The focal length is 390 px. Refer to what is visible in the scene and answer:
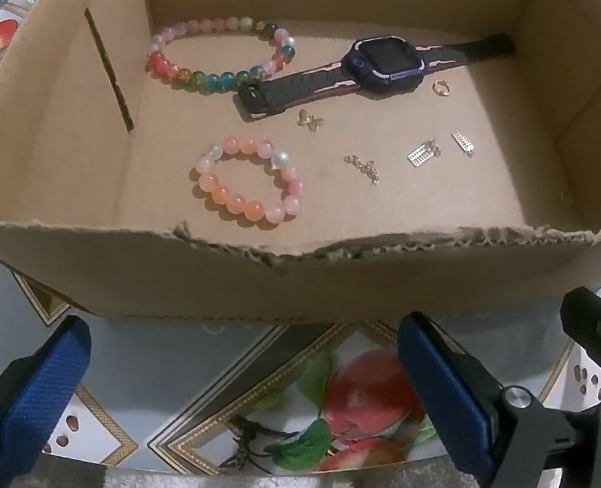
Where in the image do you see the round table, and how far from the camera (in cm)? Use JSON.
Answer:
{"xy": [179, 417], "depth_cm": 15.7}

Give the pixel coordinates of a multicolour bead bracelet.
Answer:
(221,55)

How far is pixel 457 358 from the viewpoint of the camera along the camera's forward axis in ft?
0.294

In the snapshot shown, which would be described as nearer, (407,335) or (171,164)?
(407,335)

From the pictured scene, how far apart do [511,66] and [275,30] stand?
7.66 inches

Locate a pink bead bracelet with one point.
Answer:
(250,180)

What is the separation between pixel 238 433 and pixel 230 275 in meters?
0.106

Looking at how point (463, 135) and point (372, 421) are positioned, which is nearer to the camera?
point (372, 421)

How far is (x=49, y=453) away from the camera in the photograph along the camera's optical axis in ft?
0.464

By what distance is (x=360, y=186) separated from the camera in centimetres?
20.6

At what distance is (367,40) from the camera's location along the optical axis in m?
0.229

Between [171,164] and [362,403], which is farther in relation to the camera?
[171,164]

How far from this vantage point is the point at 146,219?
186 mm

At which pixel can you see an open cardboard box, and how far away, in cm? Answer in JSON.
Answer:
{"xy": [370, 277], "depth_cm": 9.4}

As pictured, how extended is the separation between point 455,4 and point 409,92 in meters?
0.095

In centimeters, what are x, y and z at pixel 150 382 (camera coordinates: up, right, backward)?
(-6.4, -6.6, -16.0)

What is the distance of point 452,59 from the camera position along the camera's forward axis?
0.814 ft

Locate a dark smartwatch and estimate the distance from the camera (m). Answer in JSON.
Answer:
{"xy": [381, 65], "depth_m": 0.222}

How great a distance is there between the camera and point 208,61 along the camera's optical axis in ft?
0.745

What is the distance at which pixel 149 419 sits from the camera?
15.4 cm

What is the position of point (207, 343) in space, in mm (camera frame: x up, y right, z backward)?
(-46, -41, -169)

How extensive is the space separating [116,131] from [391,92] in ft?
0.545

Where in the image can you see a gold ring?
(441, 87)
